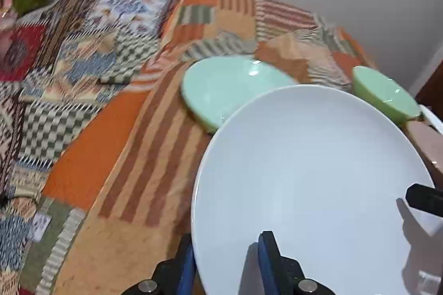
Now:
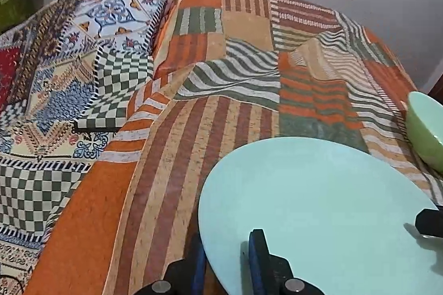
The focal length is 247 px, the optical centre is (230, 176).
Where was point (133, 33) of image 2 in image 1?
[146, 21]
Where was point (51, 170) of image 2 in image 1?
[76, 111]
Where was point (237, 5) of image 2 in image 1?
[230, 5]
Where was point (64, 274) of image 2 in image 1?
[91, 148]
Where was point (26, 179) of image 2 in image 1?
[53, 117]
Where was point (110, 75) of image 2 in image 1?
[127, 49]
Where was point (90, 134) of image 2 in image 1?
[110, 86]
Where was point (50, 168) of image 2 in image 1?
[75, 109]
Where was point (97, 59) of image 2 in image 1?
[116, 37]
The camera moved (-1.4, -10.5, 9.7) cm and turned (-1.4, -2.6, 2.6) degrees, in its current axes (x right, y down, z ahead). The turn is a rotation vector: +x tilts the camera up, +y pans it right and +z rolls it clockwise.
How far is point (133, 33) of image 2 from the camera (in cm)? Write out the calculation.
Match in image 1: (146, 21)
Lens distortion: too large to triangulate
Depth: about 40.6 cm
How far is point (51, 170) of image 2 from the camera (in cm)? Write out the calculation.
Match in image 1: (76, 111)
Lens distortion: too large to triangulate
Depth: about 27.3 cm
